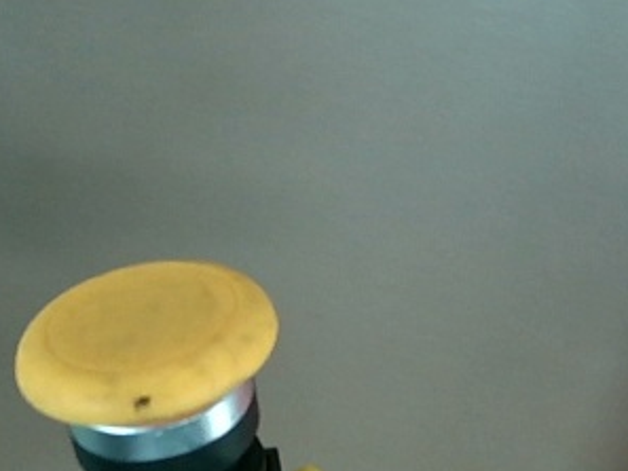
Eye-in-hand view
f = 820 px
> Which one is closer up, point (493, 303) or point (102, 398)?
Point (102, 398) is in front.
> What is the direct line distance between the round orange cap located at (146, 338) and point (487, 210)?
Just about 0.32 m.
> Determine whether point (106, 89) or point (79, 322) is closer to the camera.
Point (79, 322) is closer.
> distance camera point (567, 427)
Approximately 0.46 m.
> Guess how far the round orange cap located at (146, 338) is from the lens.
Around 0.12 m.
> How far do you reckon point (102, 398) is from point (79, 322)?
Around 0.02 m.
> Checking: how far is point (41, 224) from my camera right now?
It's 0.42 m away.
